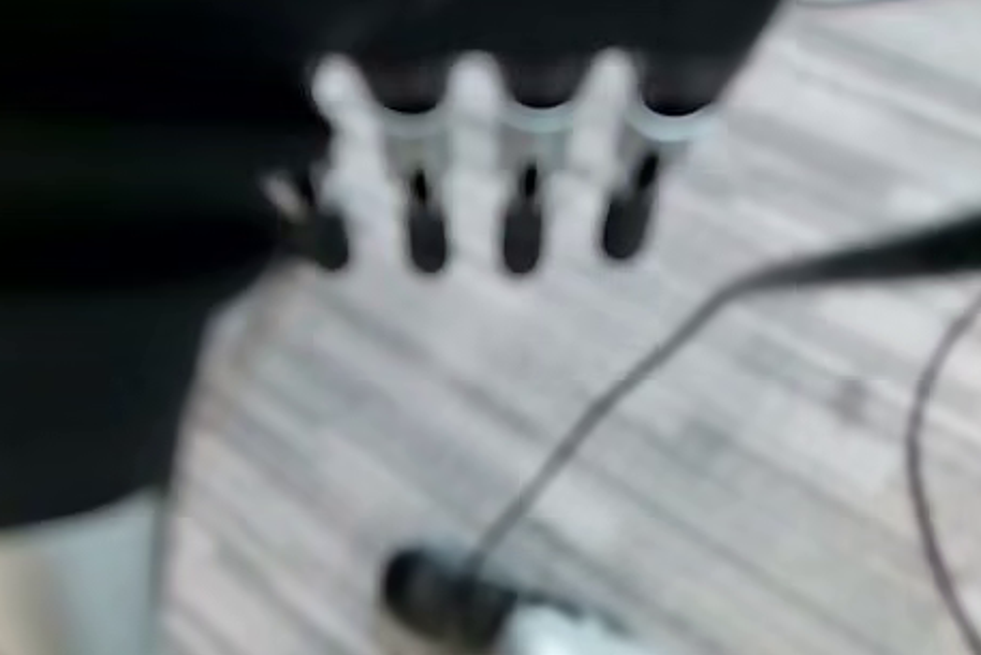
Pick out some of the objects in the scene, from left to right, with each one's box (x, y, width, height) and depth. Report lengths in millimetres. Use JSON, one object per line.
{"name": "black plastic part", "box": [382, 548, 146, 107], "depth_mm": 553}
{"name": "black plastic part", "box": [601, 152, 58, 110], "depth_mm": 172}

